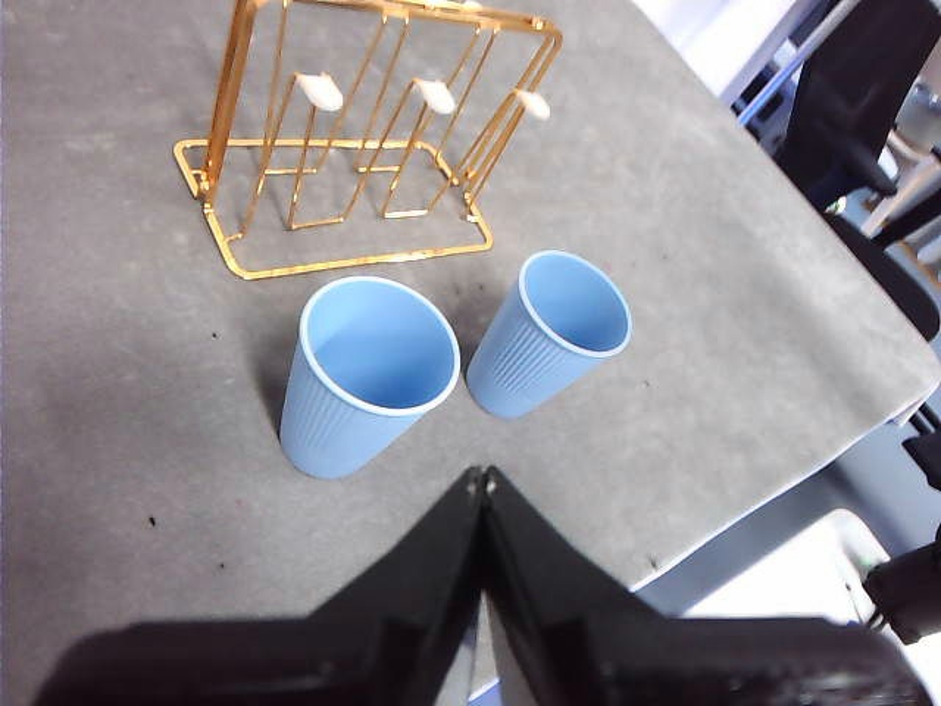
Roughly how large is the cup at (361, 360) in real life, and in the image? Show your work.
True size ≈ 10.8 cm
Edge pixels: (281, 426), (432, 303)
Size in pixels = √((432 − 281)² + (426 − 303)²) = 195 px
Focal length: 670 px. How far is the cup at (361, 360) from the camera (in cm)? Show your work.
Distance = focal length × true size / size in pixels = 670 × 10.8 / 195 = 37.1 cm
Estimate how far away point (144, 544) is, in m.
0.336
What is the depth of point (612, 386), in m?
0.554
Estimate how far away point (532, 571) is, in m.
0.089
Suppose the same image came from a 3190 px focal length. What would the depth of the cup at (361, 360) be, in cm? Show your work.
Distance = focal length × true size / size in pixels = 3190 × 10.8 / 195 = 176.7 cm
